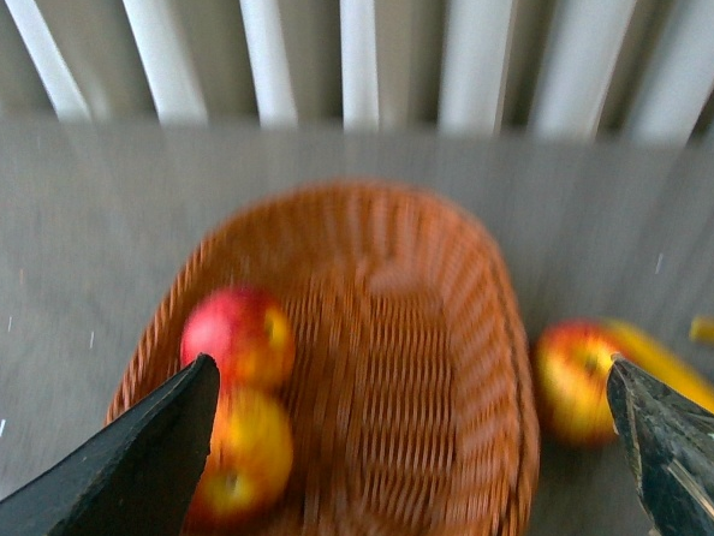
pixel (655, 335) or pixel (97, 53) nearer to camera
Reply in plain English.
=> When pixel (655, 335) and pixel (97, 53) are compared by distance to the camera, the closer is pixel (655, 335).
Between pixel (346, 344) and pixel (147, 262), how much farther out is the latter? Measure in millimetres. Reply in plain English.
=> In this image, pixel (147, 262) is behind pixel (346, 344) by roughly 102 mm.
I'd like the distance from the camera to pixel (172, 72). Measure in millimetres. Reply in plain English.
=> The z-distance from the camera to pixel (172, 72) is 631 mm.
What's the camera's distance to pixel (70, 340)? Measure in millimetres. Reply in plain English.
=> Pixel (70, 340) has a depth from the camera of 387 mm.
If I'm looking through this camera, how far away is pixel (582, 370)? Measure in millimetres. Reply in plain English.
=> Pixel (582, 370) sits 281 mm from the camera.
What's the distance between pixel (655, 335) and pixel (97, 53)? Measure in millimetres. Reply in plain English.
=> A string stretched from pixel (655, 335) to pixel (97, 53) would measure 725 mm.
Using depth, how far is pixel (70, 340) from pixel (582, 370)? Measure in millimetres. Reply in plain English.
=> The distance of pixel (70, 340) from pixel (582, 370) is about 380 mm.
